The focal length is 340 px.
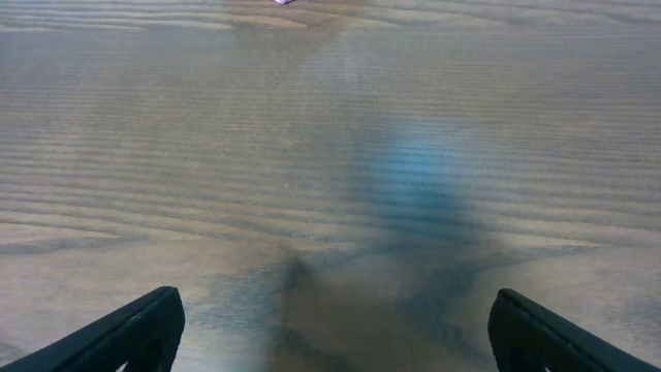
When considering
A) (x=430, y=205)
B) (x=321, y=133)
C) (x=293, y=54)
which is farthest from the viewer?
(x=293, y=54)

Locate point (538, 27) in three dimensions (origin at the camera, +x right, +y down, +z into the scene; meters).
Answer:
(0.160, -0.124, 0.258)

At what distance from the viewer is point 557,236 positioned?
0.593ft

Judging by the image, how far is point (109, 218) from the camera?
0.641ft

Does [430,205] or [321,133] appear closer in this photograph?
[430,205]

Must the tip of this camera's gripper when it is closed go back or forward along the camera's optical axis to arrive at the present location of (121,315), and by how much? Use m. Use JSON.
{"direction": "back", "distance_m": 0.023}

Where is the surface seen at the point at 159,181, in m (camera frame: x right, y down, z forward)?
(-0.107, -0.003, 0.206)

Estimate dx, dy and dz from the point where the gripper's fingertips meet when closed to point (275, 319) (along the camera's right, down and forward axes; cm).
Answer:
(-2.8, 3.3, 7.1)

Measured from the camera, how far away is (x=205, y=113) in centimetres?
23.0

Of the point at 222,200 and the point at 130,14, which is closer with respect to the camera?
the point at 222,200

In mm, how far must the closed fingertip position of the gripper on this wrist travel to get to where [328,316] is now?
77

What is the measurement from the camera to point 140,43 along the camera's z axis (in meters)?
0.266

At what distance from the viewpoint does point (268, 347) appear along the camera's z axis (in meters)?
0.161

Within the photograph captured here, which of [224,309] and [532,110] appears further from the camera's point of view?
[532,110]

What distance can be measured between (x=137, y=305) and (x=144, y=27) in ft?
0.909

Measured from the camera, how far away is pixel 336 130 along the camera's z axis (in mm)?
218

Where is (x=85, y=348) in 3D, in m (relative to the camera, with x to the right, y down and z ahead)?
(-0.045, 0.030, 0.060)

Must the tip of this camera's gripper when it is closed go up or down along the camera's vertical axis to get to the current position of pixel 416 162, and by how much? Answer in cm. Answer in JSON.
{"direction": "up", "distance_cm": 4.8}

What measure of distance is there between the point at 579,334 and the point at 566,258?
0.428 ft

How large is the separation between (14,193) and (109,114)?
74 mm

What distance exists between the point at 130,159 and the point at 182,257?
0.080 metres

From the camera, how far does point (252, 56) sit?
254 millimetres

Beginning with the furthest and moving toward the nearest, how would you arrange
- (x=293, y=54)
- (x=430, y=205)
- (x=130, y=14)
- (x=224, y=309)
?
(x=130, y=14), (x=293, y=54), (x=430, y=205), (x=224, y=309)

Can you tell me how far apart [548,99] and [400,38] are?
0.373 feet

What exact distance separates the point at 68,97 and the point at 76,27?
0.082 meters

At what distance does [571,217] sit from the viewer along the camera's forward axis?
185mm

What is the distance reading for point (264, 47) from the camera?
0.258 metres
